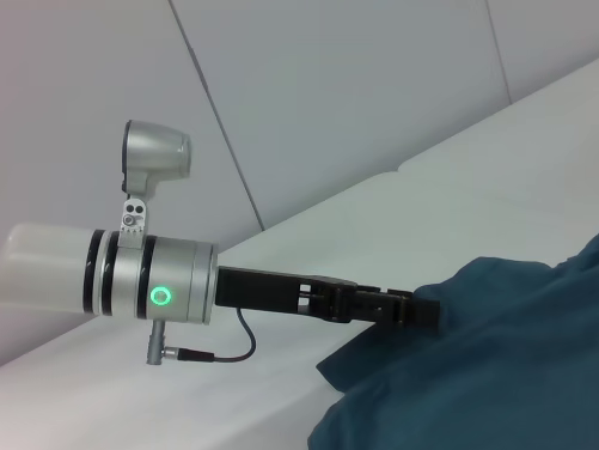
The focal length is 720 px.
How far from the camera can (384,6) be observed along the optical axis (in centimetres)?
90.4

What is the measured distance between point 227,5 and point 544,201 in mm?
415

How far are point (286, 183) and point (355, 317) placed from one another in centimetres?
43.3

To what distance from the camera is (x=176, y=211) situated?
87.0cm

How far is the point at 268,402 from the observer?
55.6 centimetres

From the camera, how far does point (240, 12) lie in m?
0.842

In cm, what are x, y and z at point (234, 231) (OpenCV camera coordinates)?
(-8.1, 0.8, 90.4)

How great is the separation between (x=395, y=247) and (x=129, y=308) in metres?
0.328

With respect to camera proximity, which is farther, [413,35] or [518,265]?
[413,35]

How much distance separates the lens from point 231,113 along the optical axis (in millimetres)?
866

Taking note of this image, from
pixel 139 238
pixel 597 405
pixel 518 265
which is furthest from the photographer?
pixel 518 265

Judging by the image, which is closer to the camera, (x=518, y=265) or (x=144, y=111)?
(x=518, y=265)

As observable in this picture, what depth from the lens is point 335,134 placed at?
923 millimetres

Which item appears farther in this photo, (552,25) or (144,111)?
(552,25)

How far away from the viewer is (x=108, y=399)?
655 millimetres

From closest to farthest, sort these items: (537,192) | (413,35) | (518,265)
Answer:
(518,265)
(537,192)
(413,35)

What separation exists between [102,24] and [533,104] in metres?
0.549

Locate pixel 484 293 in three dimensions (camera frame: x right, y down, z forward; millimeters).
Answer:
(144, 54, 565)

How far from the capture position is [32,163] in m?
0.794

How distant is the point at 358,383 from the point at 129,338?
1.049 ft

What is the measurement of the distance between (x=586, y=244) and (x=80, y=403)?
0.460 m

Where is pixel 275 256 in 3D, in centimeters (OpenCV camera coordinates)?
(-2.7, 3.6, 80.9)

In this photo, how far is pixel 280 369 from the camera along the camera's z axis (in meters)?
0.592
